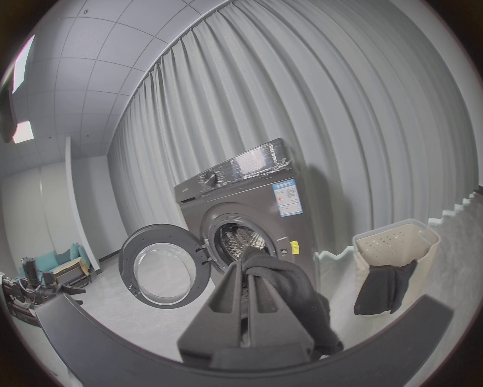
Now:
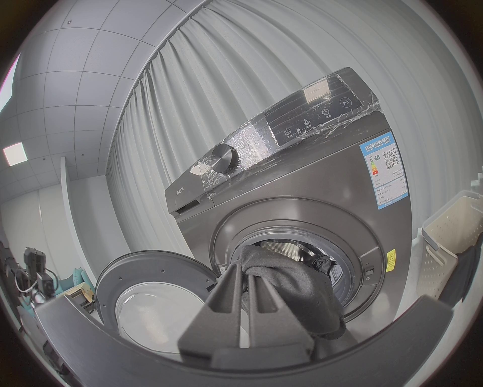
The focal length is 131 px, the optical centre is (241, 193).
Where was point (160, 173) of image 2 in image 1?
[163, 163]
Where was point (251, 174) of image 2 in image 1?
[224, 189]
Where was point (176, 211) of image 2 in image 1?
[181, 201]
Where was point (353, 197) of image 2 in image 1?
[270, 208]
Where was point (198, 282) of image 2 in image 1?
[191, 245]
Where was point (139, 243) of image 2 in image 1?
[135, 222]
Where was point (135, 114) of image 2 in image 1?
[143, 104]
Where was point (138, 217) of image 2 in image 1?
[138, 198]
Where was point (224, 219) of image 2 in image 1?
[210, 209]
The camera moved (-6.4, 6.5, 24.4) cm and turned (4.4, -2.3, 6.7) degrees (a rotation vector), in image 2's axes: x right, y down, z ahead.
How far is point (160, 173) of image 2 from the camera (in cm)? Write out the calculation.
Same point in image 1: (163, 163)
Lens distortion: too large to triangulate
Depth ≈ 121.5 cm
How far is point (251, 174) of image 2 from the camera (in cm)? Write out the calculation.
Same point in image 1: (224, 189)
Lens distortion: small
With the camera's turn undone = (224, 189) rotated by (-4.4, 2.3, -6.7) degrees = (230, 201)
Parallax in y = 201 - 174 = 27 px
Pixels from centre = 201 - 193 = 8 px
Depth = (focal length × move down - pixels from centre × move ahead) / parallax = (131 × 6.5 - 8 × 24.4) / 27 = (851.5 - 195.2) / 27 = 656.3 / 27 = 24.3 cm
